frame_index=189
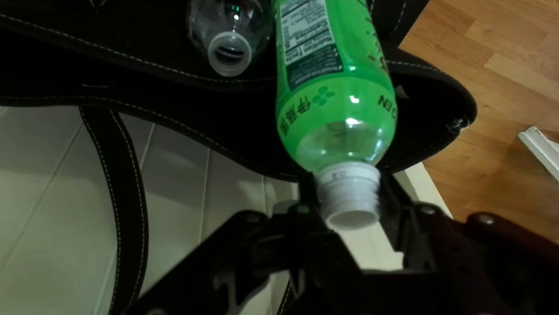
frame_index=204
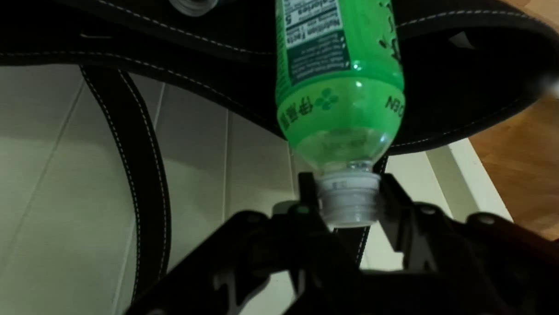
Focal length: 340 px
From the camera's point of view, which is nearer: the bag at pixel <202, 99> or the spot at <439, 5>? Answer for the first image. The bag at pixel <202, 99>, by the look of it.
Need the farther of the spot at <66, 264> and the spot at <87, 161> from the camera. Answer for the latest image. The spot at <87, 161> is further away.
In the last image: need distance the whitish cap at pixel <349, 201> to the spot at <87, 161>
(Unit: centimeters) They're about 28.8 cm apart.
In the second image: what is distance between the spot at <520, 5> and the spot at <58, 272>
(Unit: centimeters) Approximately 127.8 cm.
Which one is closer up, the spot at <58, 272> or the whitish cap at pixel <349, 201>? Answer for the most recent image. The whitish cap at pixel <349, 201> is nearer the lens.
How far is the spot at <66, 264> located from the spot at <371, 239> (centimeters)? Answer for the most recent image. About 31.4 cm, straight-line.
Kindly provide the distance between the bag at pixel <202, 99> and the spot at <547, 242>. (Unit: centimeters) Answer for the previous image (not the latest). About 25.5 cm apart.
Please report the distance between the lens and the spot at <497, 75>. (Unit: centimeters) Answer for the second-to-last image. The depth is 115.9 cm.
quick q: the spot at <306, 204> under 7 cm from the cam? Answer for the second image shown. nope
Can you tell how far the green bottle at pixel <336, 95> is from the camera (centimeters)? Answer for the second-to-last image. The green bottle at pixel <336, 95> sits about 15.5 cm away.
